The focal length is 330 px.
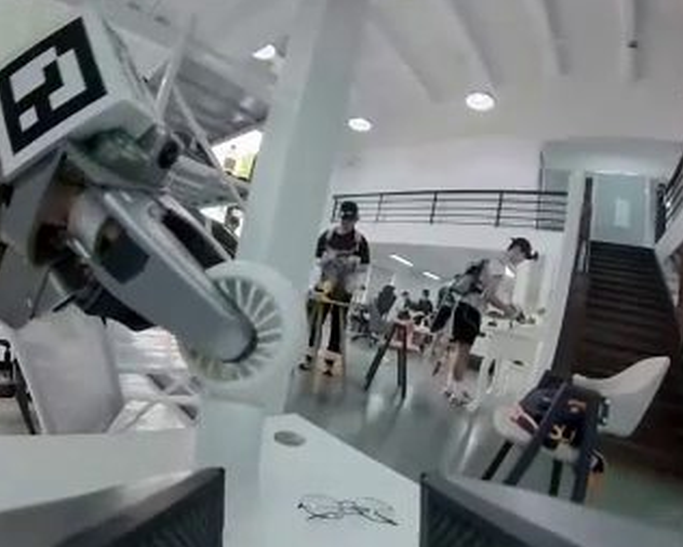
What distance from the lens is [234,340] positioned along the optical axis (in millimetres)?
143

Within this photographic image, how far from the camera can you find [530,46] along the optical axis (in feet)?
16.685

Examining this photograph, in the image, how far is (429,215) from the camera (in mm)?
7141

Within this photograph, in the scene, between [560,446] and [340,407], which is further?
[340,407]

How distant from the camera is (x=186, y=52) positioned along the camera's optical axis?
3.576 feet

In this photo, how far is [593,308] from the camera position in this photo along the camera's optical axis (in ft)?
11.812

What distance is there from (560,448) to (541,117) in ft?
23.976

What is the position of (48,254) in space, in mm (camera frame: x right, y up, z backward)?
(-145, 14, -128)

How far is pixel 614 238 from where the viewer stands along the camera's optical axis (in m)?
5.572

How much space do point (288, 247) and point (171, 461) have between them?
37.63 inches

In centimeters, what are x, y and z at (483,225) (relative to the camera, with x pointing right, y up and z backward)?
(283.3, 98.7, -634.9)

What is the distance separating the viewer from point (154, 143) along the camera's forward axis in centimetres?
16.3

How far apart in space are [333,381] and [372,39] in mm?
5996

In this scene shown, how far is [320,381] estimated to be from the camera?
2.751 metres

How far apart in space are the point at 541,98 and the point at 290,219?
23.890ft

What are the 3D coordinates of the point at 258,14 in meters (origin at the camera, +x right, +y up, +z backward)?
(-0.480, 1.615, -1.730)

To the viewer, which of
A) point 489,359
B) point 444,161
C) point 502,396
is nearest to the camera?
point 489,359

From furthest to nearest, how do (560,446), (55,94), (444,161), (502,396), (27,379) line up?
(444,161) > (502,396) > (560,446) > (27,379) > (55,94)

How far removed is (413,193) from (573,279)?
546.2 cm

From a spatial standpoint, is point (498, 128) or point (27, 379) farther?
point (498, 128)

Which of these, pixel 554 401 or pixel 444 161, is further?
pixel 444 161

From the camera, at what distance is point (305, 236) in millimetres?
1312

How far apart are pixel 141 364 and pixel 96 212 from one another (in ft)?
4.218
